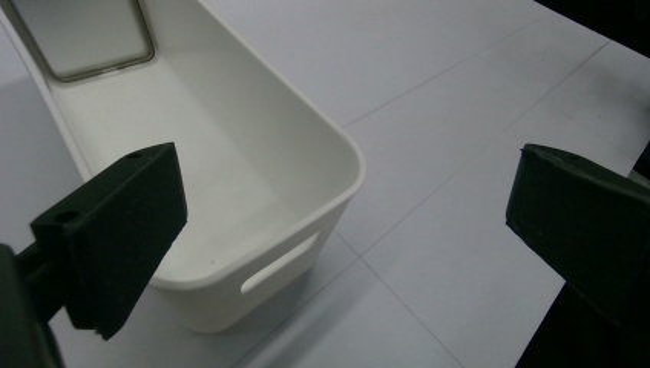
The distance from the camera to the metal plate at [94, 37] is 261 millimetres.
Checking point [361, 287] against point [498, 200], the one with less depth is point [361, 287].
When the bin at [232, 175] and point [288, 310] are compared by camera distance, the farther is the bin at [232, 175].
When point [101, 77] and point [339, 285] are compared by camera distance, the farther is point [101, 77].
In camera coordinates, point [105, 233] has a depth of 61 millimetres.
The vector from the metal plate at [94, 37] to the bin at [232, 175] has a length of 162 millimetres.
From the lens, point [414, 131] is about 303 millimetres away.
